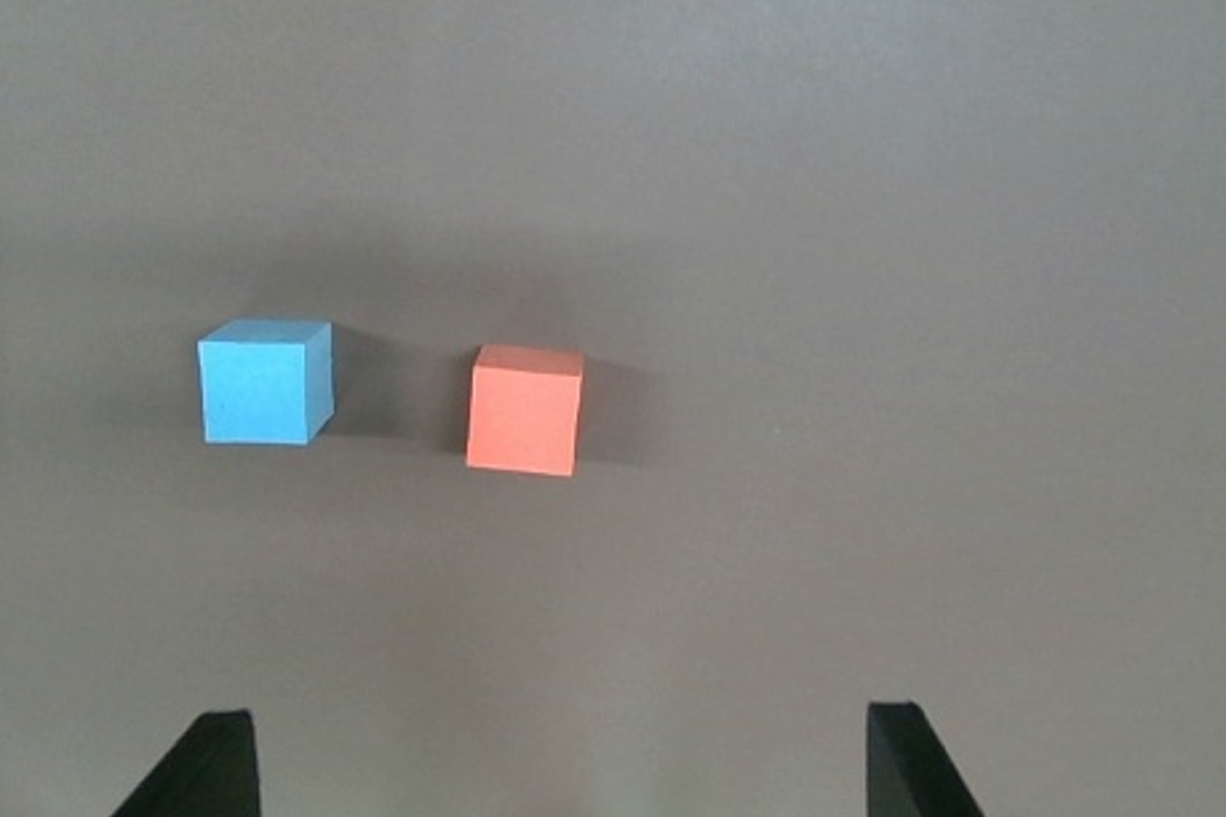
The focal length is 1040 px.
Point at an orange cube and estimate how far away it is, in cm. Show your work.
Position in the image: (527, 391)
Edge pixels: (520, 470), (530, 347)
Size in the image = sqrt((530 - 520)^2 + (470 - 347)^2) = 123 px
Actual size ≈ 7.3 cm
Distance = focal length * actual size / size in the image = 1040 * 7.3 / 123 = 61.7 cm
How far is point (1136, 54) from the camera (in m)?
0.61
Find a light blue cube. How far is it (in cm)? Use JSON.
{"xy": [265, 369], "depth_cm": 57.5}
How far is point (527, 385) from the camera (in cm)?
58.6
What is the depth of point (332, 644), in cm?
68.3
